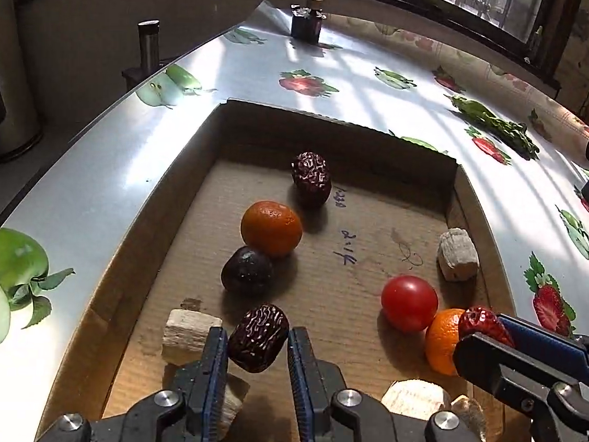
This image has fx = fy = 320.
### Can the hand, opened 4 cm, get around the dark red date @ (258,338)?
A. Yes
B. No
A. Yes

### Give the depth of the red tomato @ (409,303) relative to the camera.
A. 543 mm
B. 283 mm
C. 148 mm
C. 148 mm

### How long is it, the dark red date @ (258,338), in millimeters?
27 mm.

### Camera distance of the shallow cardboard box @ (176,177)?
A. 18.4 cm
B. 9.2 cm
A. 18.4 cm

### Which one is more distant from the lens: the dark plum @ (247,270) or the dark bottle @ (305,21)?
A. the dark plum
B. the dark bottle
B. the dark bottle

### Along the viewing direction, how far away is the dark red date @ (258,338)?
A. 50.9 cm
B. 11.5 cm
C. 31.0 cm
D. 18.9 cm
B. 11.5 cm

